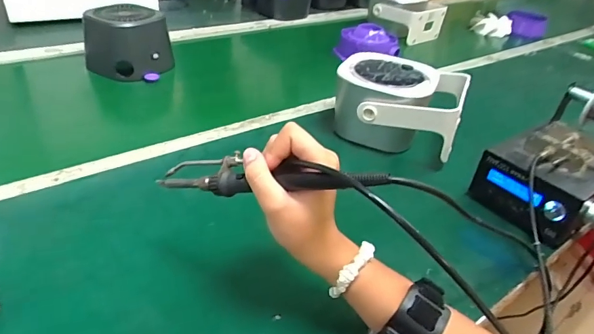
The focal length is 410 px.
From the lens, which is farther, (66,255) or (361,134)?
(361,134)

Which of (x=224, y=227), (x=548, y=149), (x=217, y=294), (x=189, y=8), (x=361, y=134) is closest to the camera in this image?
(x=217, y=294)

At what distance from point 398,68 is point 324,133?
0.158 m

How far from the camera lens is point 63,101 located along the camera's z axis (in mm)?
1027

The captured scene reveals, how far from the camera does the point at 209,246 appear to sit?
42.9 centimetres

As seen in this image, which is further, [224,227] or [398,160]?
[398,160]

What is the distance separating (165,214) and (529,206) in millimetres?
419

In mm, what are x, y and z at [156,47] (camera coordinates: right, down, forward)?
(-264, -225, 780)

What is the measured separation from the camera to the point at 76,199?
0.465m

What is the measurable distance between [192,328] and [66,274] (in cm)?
13.7

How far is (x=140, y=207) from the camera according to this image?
0.477 meters

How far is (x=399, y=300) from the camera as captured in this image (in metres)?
0.322

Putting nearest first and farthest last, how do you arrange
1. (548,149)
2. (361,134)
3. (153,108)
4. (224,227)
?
(224,227), (548,149), (361,134), (153,108)

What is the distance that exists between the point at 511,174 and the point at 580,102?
0.624 ft

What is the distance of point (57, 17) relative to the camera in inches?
36.80

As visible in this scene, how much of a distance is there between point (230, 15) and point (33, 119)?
65.9 centimetres

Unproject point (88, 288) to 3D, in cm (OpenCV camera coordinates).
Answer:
(-19.1, 11.1, 37.9)

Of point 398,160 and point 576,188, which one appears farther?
point 398,160

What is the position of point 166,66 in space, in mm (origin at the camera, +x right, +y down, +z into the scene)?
(-256, -196, 814)

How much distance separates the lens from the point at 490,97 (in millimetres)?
927

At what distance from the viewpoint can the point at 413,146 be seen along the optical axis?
0.619 metres

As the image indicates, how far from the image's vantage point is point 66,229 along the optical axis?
1.415 ft

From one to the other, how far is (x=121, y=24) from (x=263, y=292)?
576 millimetres
